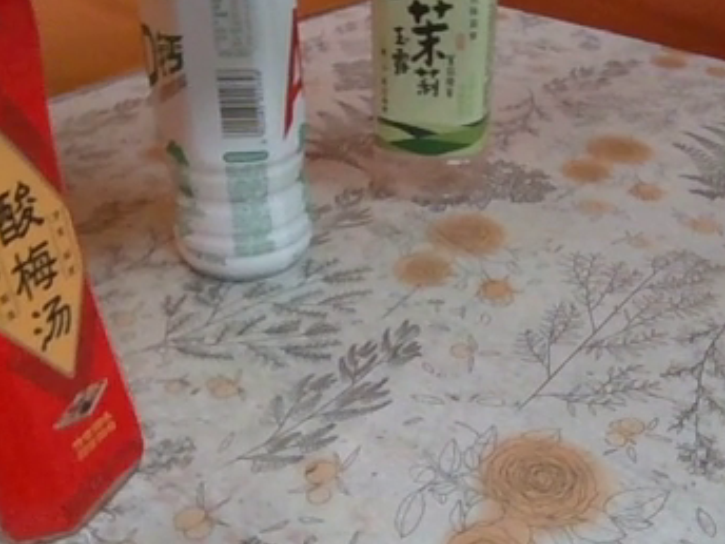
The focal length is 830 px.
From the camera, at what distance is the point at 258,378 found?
1.091ft

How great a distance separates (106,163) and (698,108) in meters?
0.389

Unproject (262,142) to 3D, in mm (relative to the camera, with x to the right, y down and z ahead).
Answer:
(-41, -53, 356)

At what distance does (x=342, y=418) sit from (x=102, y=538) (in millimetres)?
95

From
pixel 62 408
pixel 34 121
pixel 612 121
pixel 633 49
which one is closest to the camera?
pixel 34 121

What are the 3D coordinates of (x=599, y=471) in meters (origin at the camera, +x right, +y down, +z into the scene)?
(0.085, 0.071, 0.284)

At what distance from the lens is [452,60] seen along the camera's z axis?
408 mm

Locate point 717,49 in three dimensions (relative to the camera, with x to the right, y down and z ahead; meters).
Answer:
(0.300, -0.187, 0.696)

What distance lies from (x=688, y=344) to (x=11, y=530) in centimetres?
27.0

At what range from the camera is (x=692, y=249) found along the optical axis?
0.411m

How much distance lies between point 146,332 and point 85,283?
0.114m

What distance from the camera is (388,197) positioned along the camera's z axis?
46.1cm

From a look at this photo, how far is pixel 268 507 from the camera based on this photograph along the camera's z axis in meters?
0.275

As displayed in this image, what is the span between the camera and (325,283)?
39.0 cm

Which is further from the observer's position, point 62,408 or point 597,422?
point 597,422

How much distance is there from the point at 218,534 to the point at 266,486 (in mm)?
25

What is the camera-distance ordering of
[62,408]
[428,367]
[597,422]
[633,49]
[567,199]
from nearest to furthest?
[62,408]
[597,422]
[428,367]
[567,199]
[633,49]

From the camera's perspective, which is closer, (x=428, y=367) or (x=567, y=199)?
(x=428, y=367)

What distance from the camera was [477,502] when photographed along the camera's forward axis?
27.4 centimetres

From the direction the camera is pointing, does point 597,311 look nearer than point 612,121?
Yes

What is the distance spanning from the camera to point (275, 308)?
1.227 ft

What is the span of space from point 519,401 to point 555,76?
365mm

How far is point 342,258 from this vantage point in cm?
40.8
